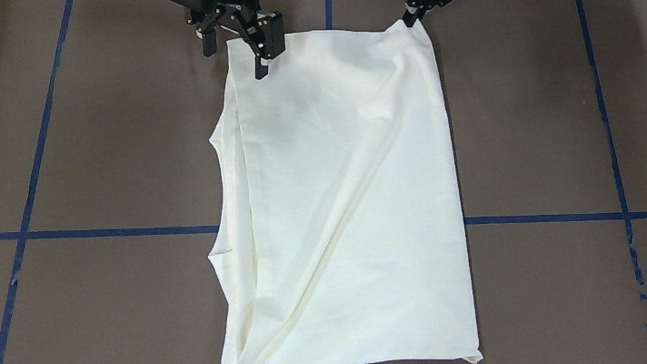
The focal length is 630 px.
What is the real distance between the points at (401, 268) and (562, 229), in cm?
22.9
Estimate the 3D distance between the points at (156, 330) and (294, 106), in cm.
34.5
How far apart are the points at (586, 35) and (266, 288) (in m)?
0.614
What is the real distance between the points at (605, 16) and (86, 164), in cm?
80.9
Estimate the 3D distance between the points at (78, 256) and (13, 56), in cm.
33.1
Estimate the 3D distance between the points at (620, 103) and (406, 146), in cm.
33.0
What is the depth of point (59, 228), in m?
0.814
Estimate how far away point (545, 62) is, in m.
0.959
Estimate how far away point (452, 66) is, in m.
0.945
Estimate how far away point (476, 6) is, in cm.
99.8
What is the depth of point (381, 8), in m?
0.982
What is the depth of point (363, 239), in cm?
81.6
